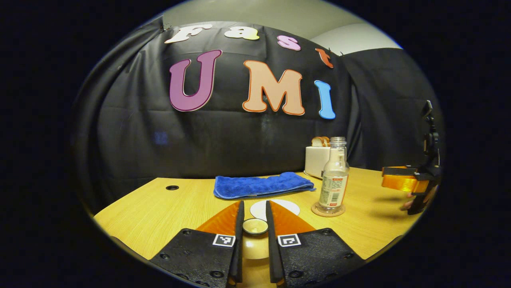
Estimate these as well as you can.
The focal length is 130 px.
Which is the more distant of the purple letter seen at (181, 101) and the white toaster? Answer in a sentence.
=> Out of the purple letter seen at (181, 101) and the white toaster, the one further from the camera is the white toaster.
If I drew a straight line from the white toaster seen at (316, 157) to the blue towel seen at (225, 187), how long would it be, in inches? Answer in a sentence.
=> The 3D distance between the white toaster seen at (316, 157) and the blue towel seen at (225, 187) comes to 16.2 inches.
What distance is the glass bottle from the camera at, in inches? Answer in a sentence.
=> The camera is separated from the glass bottle by 8.4 inches.
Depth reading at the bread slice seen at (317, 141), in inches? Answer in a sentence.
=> The distance from the camera to the bread slice seen at (317, 141) is 21.3 inches.
